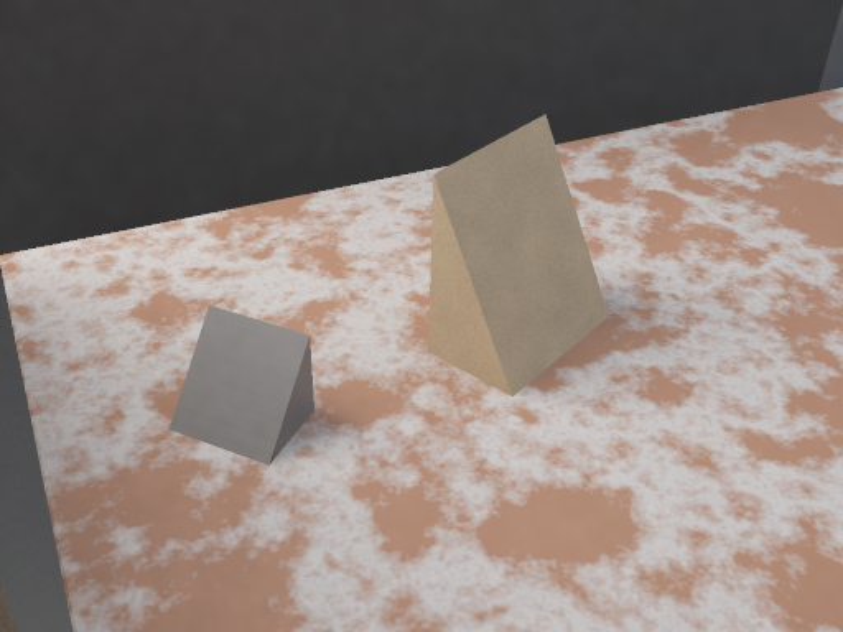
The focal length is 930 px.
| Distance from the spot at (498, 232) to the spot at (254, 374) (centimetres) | 22.4 |
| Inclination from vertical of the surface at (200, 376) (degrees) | 42 |
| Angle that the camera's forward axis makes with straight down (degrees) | 54 |
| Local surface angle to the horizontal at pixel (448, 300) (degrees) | 90 |
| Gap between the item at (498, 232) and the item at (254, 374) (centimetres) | 11.9 |
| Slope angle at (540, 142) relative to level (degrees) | 62 |
